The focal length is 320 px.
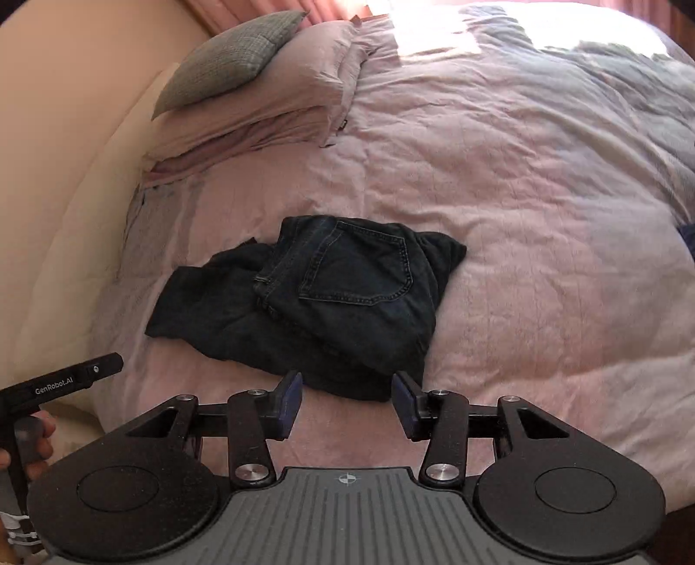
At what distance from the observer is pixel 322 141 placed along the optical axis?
625 mm

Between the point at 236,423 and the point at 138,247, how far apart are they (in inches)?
36.98

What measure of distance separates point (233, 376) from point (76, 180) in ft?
3.177

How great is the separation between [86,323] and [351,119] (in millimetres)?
939

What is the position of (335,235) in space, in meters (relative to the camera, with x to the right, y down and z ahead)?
(-0.014, -0.094, 0.513)

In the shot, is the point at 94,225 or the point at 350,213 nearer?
the point at 350,213

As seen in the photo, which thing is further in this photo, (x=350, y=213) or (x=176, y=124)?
(x=176, y=124)

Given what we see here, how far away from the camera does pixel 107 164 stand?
83.2 cm

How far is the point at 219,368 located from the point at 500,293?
17.85 inches

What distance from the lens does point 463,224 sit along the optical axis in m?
0.451

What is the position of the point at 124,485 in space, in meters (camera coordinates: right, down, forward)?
(-0.043, 0.037, 0.044)

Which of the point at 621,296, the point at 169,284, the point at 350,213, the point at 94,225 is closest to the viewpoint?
the point at 621,296

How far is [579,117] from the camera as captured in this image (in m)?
0.426

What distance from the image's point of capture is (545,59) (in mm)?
511

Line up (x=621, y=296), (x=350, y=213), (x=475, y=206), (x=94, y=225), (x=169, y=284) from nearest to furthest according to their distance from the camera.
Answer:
1. (x=621, y=296)
2. (x=475, y=206)
3. (x=350, y=213)
4. (x=169, y=284)
5. (x=94, y=225)

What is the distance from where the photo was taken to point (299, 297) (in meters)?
0.498

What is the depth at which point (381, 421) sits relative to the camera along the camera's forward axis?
381 mm

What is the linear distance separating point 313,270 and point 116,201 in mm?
843

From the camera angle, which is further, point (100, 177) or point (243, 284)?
point (100, 177)

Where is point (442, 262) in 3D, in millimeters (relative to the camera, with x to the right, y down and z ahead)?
(135, -44, 432)

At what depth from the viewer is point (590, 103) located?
42.5 centimetres

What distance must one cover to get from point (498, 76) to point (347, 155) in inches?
15.77

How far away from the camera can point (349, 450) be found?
0.377m
